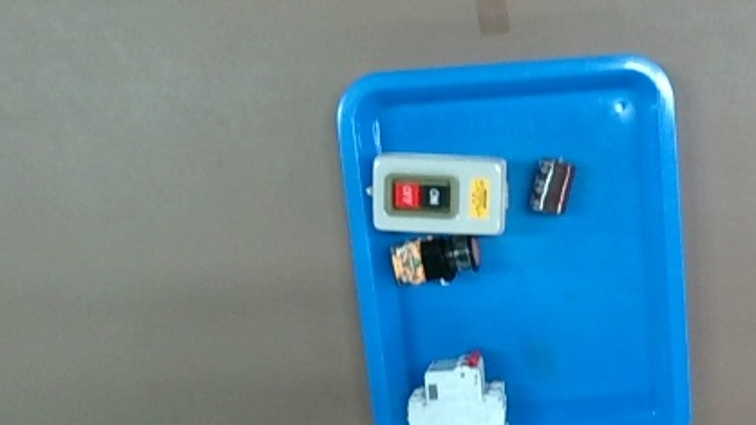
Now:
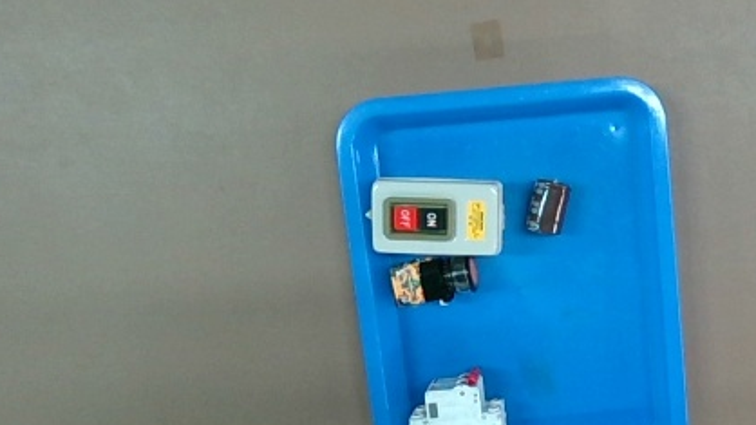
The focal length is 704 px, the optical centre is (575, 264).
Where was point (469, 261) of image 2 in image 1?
[471, 240]
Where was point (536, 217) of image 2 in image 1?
[540, 197]
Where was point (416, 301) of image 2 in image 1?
[417, 280]
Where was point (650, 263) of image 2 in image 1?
[655, 245]
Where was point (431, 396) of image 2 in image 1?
[431, 378]
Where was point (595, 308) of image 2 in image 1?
[599, 290]
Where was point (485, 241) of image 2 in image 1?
[488, 220]
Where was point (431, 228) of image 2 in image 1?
[433, 206]
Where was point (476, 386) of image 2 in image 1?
[477, 367]
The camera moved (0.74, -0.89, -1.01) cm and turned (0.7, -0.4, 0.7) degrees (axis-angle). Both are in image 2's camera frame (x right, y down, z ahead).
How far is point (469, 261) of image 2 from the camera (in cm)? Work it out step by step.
Match in image 1: (471, 240)
Lens distortion: small
Corrected for the turn = (471, 240) rotated by (-0.7, 0.4, -0.7) degrees = (476, 250)
Disparity in y = 250 - 261 = -11 px
Pixels from centre = 250 - 264 = -14 px
Depth = (focal length * move down - pixels from centre * move ahead) / disparity = (704 * (-0.89) - (-14) * (-1.01)) / (-11) = (-626.56 - 14.14) / (-11) = -640.7 / (-11) = 58.2 cm
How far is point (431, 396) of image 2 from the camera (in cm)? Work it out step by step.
Match in image 1: (431, 378)
Lens distortion: small
Corrected for the turn = (431, 378) rotated by (-0.7, 0.4, -0.7) degrees = (437, 388)
Disparity in y = 388 - 396 = -8 px, too small to triangulate
Depth ≈ 58.0 cm
